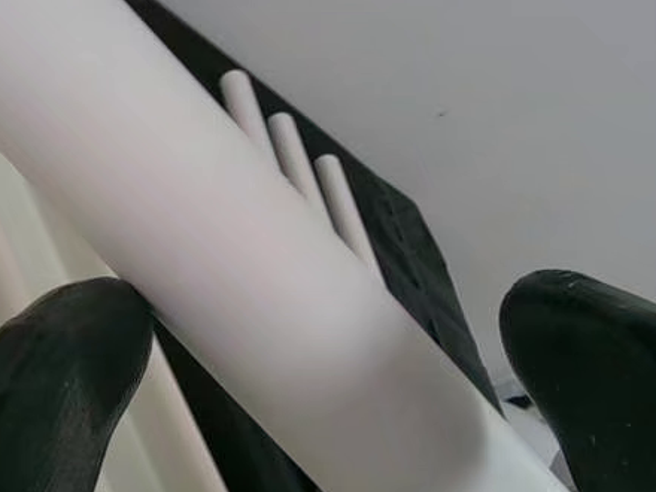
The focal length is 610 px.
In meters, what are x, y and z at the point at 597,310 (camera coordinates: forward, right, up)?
(0.082, 0.035, -0.008)

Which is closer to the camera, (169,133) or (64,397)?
(64,397)

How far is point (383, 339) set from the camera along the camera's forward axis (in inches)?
3.66

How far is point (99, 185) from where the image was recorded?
0.288ft

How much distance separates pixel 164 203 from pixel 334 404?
3.9 cm

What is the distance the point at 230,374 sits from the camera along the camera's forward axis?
95mm

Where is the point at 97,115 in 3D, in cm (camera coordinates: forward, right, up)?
(8.7, -3.4, 1.9)

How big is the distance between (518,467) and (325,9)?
1.503 feet

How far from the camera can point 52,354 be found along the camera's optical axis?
0.068 m

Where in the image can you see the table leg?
[199, 245]

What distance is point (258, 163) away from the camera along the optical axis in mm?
100

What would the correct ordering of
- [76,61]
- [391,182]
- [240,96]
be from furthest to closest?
[391,182]
[240,96]
[76,61]

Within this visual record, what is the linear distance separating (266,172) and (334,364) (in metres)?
0.033

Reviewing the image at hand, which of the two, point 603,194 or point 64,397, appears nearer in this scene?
point 64,397

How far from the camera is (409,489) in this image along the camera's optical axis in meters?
0.091

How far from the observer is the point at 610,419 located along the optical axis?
7.8cm

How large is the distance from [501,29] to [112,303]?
566 mm

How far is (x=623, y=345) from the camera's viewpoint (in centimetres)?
7.5
